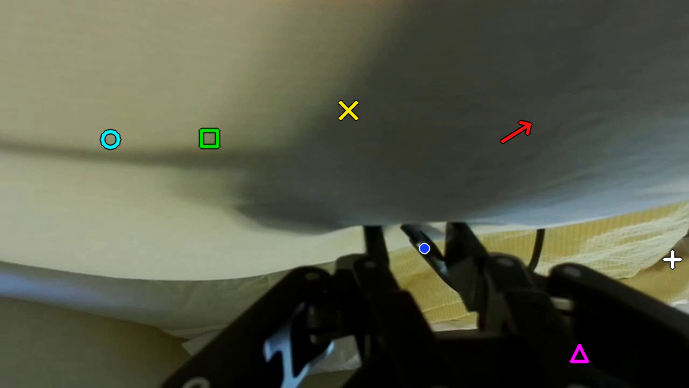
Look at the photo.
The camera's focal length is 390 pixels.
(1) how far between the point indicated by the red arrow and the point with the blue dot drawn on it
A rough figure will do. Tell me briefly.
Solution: Best guess: 0.10m.
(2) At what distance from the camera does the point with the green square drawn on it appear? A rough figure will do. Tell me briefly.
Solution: About 0.10m from the camera.
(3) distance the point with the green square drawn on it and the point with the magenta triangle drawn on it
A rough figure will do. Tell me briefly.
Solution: Roughly 0.09m.
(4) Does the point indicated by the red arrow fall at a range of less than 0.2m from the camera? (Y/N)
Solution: Y
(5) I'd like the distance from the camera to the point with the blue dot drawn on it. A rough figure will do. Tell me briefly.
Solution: 0.19m.
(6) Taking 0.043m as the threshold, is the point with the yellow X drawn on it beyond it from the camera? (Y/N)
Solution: Y
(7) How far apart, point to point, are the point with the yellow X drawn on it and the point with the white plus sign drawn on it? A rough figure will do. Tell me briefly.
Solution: Looks like 0.98m.
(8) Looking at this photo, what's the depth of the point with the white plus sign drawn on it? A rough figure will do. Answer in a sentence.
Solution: It's about 0.80m away.
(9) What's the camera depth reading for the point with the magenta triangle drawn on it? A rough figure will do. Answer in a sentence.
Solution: It's about 0.08m away.
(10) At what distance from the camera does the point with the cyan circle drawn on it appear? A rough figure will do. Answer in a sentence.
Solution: That's 0.09m.
